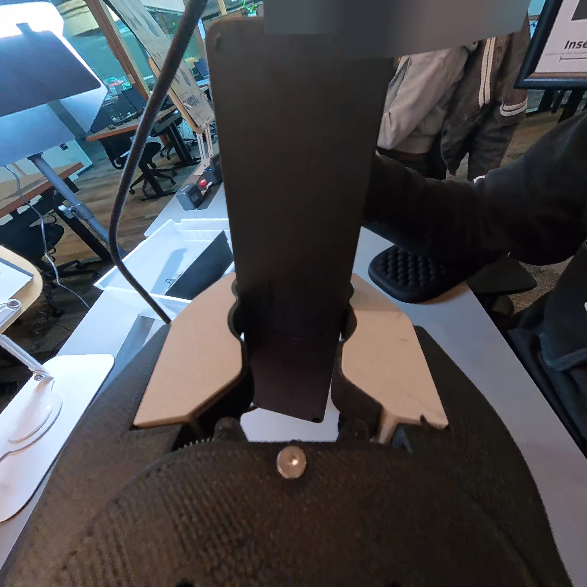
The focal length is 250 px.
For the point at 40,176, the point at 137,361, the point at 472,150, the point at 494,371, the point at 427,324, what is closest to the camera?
the point at 137,361

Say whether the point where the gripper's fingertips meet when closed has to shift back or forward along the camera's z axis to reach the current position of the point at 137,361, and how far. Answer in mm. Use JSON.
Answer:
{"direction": "back", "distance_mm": 68}

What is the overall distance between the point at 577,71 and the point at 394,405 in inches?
29.05

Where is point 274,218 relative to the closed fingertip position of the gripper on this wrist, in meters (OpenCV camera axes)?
(-0.006, -0.015, -0.064)

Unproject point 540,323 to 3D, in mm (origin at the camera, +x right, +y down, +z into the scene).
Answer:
(318, 39, 317)

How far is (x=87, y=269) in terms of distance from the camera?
2.020 metres

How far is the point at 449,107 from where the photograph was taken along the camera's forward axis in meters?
0.842

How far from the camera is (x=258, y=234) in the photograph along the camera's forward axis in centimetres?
8.4

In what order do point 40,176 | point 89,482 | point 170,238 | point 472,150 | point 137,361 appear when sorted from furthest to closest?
point 40,176 > point 472,150 > point 170,238 > point 137,361 > point 89,482

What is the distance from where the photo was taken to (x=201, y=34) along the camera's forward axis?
4.255 metres

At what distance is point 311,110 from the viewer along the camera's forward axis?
62 mm

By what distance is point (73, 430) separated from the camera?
1.184ft

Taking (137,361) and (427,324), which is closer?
(137,361)

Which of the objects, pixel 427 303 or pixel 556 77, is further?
pixel 556 77

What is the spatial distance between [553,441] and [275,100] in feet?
1.214

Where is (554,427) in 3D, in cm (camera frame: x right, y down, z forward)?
(26.4, 13.5, 24.9)

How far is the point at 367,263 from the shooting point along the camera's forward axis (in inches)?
18.48

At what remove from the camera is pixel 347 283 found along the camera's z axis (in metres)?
0.091

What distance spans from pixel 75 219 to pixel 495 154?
2.696m

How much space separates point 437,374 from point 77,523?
0.088 metres

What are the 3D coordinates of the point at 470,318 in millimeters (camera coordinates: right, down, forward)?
(250, 35, 347)

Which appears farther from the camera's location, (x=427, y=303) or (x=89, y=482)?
(x=427, y=303)

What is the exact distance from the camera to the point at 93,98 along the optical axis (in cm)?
42.4

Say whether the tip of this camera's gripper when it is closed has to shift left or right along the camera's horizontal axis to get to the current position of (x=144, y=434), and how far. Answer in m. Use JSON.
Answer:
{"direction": "left", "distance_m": 0.035}

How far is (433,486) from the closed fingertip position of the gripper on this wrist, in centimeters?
11.1

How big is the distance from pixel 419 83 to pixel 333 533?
1068mm

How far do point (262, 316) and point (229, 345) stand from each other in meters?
0.026
